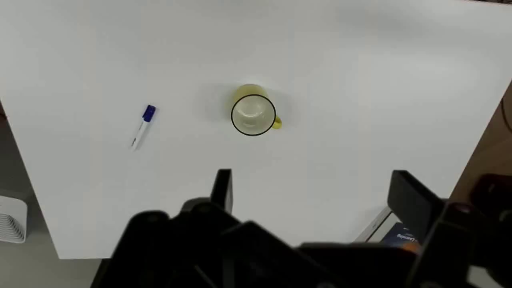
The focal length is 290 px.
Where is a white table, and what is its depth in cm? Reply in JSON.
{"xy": [100, 200], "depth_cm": 81.5}
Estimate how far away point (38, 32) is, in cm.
58.1
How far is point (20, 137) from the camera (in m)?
0.693
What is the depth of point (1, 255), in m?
1.132
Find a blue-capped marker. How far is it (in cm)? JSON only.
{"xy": [142, 125], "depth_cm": 71.0}
